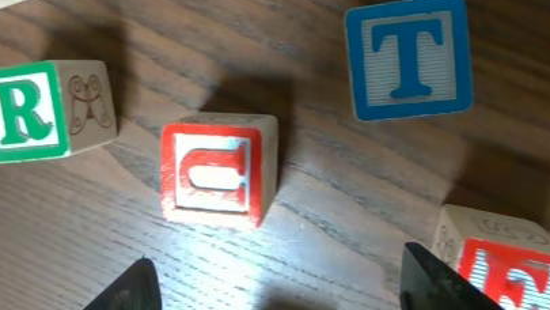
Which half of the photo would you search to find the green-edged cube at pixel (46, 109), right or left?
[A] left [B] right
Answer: A
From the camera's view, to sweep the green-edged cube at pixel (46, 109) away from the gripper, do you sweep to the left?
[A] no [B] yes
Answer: B
